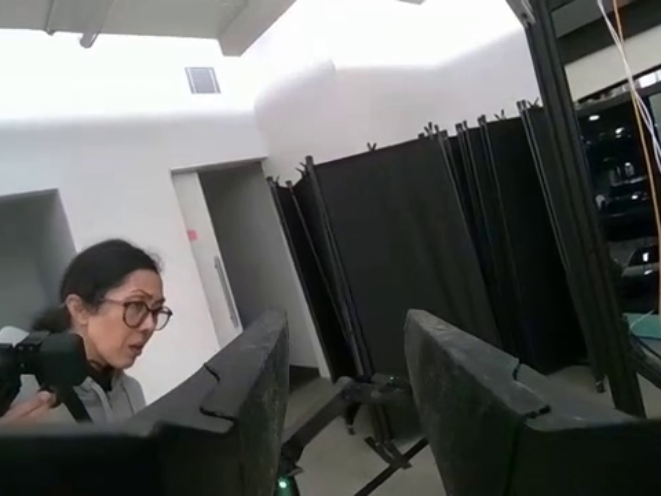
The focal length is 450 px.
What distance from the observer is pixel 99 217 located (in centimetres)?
298.2

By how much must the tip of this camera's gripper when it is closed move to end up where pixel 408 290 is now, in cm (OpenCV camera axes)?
(45.3, 23.0, 256.2)

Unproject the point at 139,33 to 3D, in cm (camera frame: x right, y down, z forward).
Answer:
(-141.8, -159.1, 322.6)

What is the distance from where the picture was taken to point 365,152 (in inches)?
101.85

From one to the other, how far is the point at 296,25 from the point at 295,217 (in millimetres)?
1428

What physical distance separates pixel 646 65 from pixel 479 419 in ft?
12.629

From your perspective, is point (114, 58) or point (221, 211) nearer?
point (114, 58)

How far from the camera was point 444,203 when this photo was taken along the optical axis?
2736 mm

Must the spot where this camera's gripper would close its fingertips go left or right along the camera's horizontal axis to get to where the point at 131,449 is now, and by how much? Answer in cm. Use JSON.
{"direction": "left", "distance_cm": 2.1}

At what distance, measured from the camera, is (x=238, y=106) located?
3694mm

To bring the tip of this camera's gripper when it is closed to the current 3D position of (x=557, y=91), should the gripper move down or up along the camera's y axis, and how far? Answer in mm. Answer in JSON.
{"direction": "up", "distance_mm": 275}

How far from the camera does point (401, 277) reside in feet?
8.719

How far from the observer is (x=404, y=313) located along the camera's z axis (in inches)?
105.14

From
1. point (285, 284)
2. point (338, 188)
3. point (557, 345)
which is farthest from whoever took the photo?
point (285, 284)

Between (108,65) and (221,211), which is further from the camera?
(221,211)

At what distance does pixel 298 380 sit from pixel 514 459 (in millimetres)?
4255

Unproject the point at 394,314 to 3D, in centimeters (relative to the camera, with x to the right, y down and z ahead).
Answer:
(37.6, 39.4, 265.4)

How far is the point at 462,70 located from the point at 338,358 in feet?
7.137

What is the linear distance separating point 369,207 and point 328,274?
481 mm

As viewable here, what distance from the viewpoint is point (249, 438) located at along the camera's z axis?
63 millimetres

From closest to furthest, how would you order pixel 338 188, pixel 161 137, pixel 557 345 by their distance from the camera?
pixel 338 188 < pixel 557 345 < pixel 161 137

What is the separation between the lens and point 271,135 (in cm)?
363.5

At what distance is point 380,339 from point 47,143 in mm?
2474

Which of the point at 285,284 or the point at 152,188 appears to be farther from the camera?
the point at 285,284

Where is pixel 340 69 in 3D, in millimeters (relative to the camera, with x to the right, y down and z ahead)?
(68, -1223, 3054)

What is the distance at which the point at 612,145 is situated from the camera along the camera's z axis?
10.869 ft

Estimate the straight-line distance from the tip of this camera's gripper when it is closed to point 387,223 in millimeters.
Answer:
2541
